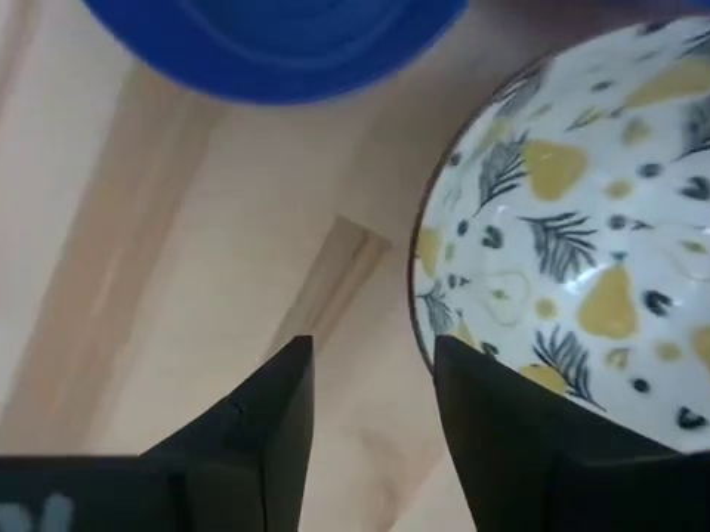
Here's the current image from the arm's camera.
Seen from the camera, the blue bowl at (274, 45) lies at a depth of 15.5 cm.
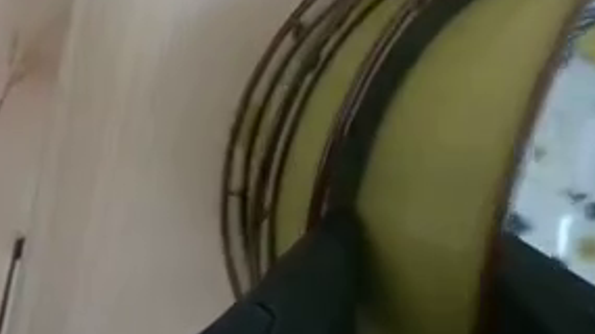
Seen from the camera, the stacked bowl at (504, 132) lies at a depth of 8.0 cm.
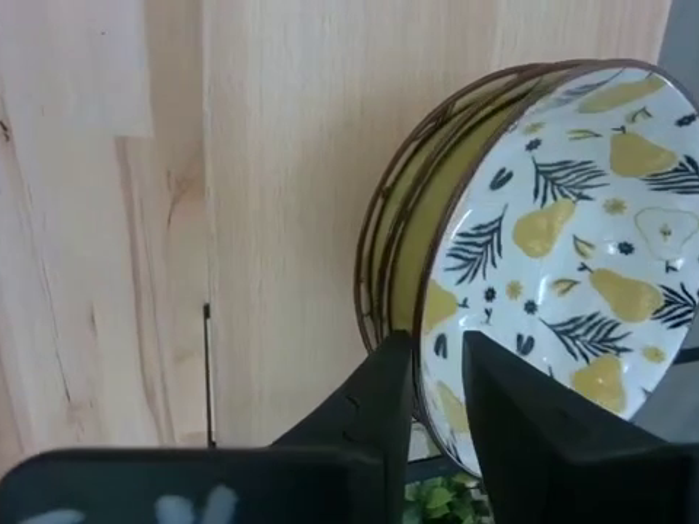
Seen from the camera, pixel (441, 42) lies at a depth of 16.1 cm.
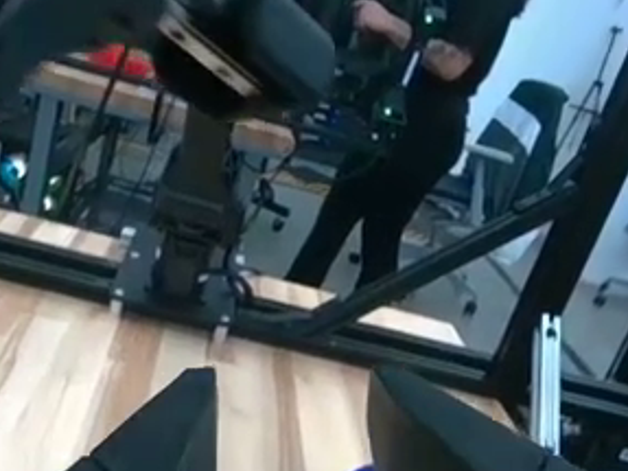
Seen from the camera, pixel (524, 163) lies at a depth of 329.7 cm.
